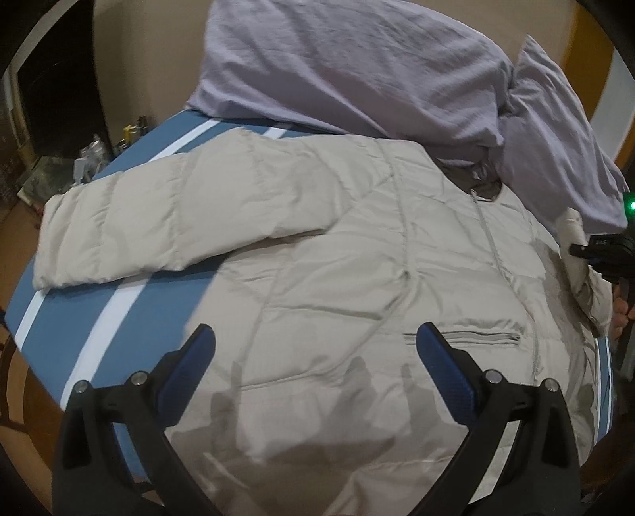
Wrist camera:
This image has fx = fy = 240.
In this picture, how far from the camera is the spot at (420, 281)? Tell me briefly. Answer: From where the picture was taken, the spot at (420, 281) is about 193 mm away.
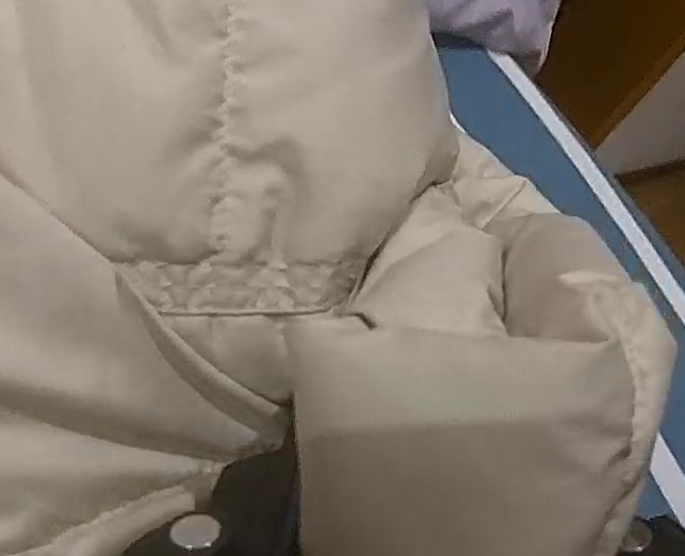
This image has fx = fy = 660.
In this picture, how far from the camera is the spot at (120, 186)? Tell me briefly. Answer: From where the picture was taken, the spot at (120, 186) is about 120 mm away.
